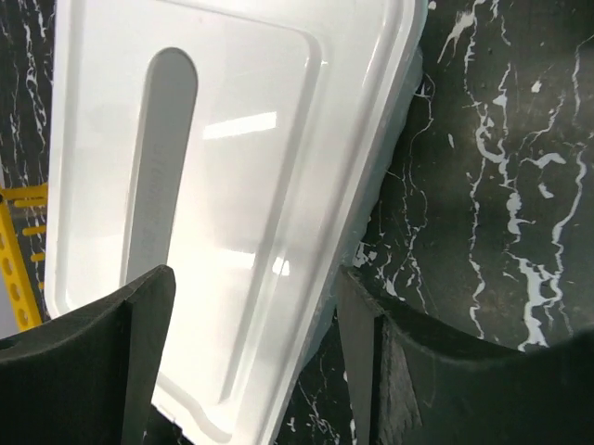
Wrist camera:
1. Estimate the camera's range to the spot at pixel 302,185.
About 18.1 cm.
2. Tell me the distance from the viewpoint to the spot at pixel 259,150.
About 18.8 cm.
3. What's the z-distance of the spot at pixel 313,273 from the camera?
About 19.1 cm.
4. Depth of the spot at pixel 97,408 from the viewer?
About 8.1 cm.
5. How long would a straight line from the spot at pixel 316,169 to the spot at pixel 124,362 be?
About 11.1 cm.
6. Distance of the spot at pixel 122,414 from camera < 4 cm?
No.
